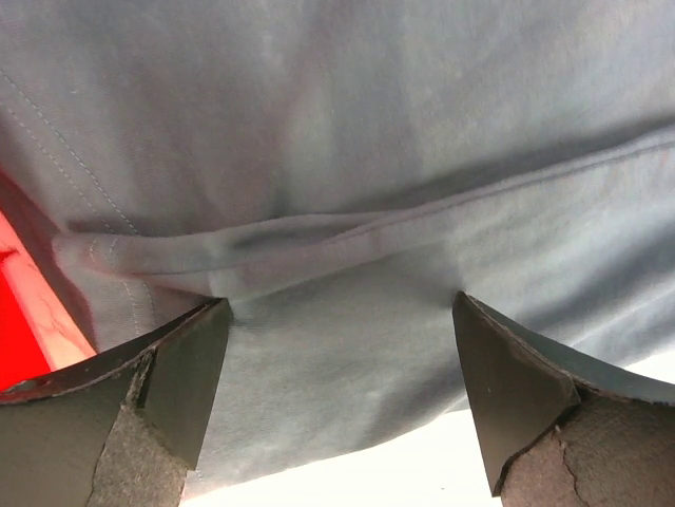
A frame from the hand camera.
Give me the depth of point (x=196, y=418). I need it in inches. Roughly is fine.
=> Approximately 5 in
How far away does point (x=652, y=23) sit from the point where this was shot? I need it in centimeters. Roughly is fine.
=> Approximately 12 cm
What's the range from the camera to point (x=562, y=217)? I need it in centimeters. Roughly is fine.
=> Approximately 14 cm
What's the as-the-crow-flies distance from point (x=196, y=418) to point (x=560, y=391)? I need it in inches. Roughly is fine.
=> Approximately 4 in
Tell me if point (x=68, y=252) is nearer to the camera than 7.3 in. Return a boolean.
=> True
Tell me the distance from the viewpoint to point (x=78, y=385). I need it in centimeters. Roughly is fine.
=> Approximately 7 cm
